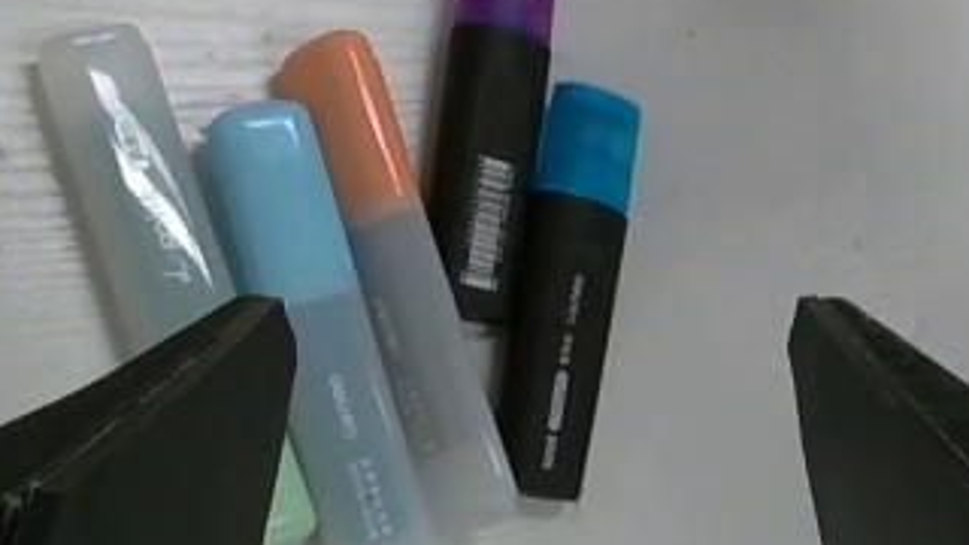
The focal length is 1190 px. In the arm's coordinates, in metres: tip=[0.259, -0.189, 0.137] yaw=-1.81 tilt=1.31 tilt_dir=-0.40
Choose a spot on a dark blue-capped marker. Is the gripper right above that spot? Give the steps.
Dark blue-capped marker: pixel (585, 171)
Spot straight below the gripper: (252, 463)
Error right in the image: about 0.073 m
Error up in the image: about 0.075 m
Image right, in the arm's axes = (cos(yaw), sin(yaw)) = (cos(-1.81), sin(-1.81)) = (-0.237, -0.972)
Image up, in the arm's axes = (-sin(yaw), cos(yaw)) = (0.972, -0.237)
Move = error right * image right + error up * image up = 0.073 * (-0.237, -0.972) + 0.075 * (0.972, -0.237) = (0.056, -0.089) m
Goal = tip + move = (0.259, -0.189) + (0.056, -0.089) = (0.315, -0.278) m
Distance to move = sqrt(0.056^2 + (-0.089)^2) = 0.105 m
Lined up (within 0.02 m)? 0.105 >= 0.02, so no
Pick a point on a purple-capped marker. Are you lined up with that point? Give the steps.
Purple-capped marker: pixel (504, 4)
Spot straight below the gripper: (252, 463)
Error right in the image: about 0.047 m
Error up in the image: about 0.115 m
Image right, in the arm's axes = (cos(yaw), sin(yaw)) = (cos(-1.81), sin(-1.81)) = (-0.237, -0.972)
Image up, in the arm's axes = (-sin(yaw), cos(yaw)) = (0.972, -0.237)
Move = error right * image right + error up * image up = 0.047 * (-0.237, -0.972) + 0.115 * (0.972, -0.237) = (0.101, -0.073) m
Goal = tip + move = (0.259, -0.189) + (0.101, -0.073) = (0.360, -0.262) m
Distance to move = sqrt(0.101^2 + (-0.073)^2) = 0.125 m
Lined up (within 0.02 m)? 0.125 >= 0.02, so no
